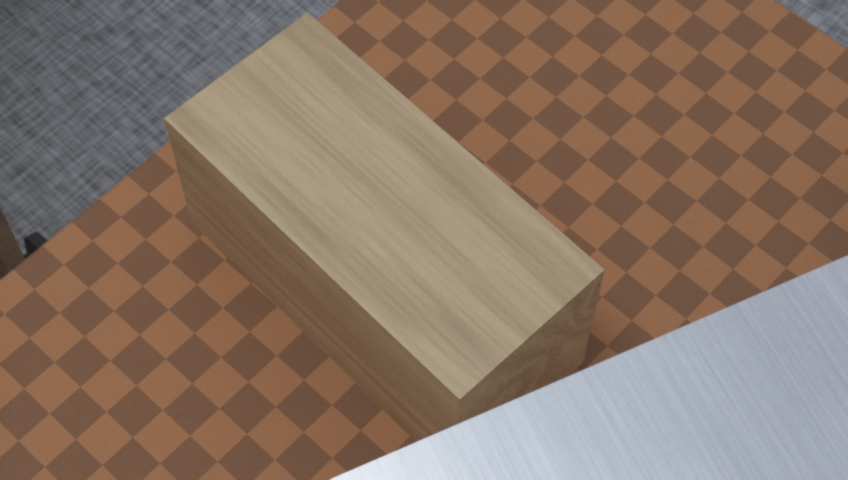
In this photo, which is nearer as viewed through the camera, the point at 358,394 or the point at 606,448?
the point at 606,448

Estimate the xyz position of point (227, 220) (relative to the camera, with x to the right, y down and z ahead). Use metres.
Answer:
(-0.062, -0.006, 0.472)

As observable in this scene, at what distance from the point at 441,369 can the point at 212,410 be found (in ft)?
0.316

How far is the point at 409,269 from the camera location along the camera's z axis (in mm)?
428

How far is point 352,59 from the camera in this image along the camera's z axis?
46.5 centimetres

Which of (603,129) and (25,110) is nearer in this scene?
(603,129)

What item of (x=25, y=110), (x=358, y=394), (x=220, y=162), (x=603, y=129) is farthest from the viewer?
(x=25, y=110)

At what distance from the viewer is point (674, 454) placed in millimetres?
253

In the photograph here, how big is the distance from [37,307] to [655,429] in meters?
0.290

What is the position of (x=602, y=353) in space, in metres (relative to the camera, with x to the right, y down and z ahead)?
(0.058, 0.037, 0.485)

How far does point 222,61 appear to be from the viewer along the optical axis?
1.706 m

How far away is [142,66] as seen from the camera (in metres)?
1.703

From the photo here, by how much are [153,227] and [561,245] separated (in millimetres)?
151

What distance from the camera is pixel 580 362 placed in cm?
48.1

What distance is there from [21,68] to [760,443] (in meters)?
1.552

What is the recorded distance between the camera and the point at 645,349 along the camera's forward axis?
26.2cm

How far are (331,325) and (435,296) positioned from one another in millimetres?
48

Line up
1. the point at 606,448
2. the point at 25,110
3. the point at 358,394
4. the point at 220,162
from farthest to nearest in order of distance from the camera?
the point at 25,110
the point at 358,394
the point at 220,162
the point at 606,448

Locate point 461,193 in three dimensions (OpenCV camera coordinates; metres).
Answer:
(0.011, -0.014, 0.441)

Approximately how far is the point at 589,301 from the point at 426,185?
5.9cm

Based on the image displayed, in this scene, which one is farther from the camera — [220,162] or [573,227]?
[573,227]

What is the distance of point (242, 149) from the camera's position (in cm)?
44.8

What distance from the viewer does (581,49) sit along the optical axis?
1.786 ft
